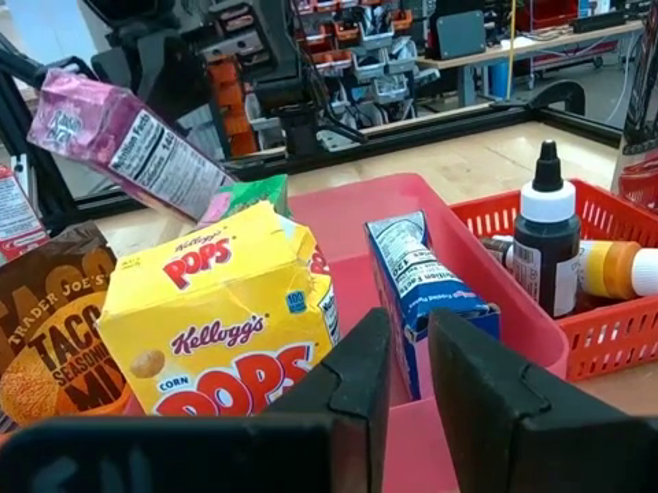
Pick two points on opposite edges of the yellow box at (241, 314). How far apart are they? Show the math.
Actual size ≈ 7.1 cm
Endpoints: (118, 364), (330, 279)
Size in the image = sqrt((330 - 118)^2 + (364 - 279)^2) = 228 px
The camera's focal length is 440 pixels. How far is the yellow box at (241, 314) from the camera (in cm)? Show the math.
Depth = focal length * actual size / size in the image = 440 * 7.1 / 228 = 13.7 cm
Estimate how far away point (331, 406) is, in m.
0.06
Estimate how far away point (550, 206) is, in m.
0.23
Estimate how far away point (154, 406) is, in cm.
14.3
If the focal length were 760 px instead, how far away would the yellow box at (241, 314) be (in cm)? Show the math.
Depth = focal length * actual size / size in the image = 760 * 7.1 / 228 = 23.7 cm
